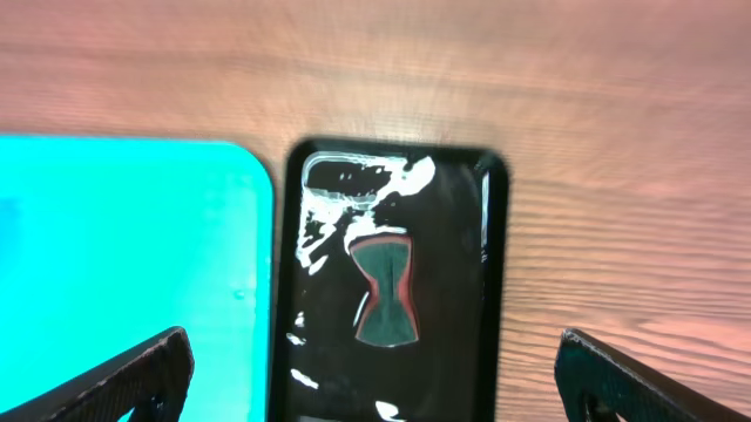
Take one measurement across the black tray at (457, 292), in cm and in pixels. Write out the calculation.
Actual size: about 19.8 cm
Edges: (279, 278), (502, 292)
Size in the image = sqrt((502 - 279)^2 + (292 - 278)^2) = 223 px
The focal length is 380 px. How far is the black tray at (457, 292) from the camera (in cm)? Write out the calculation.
Depth = focal length * actual size / size in the image = 380 * 19.8 / 223 = 33.7 cm
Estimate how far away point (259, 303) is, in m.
0.341
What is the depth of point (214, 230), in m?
0.348
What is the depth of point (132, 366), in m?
0.072
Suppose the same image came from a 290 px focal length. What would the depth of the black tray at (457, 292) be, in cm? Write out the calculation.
Depth = focal length * actual size / size in the image = 290 * 19.8 / 223 = 25.7 cm
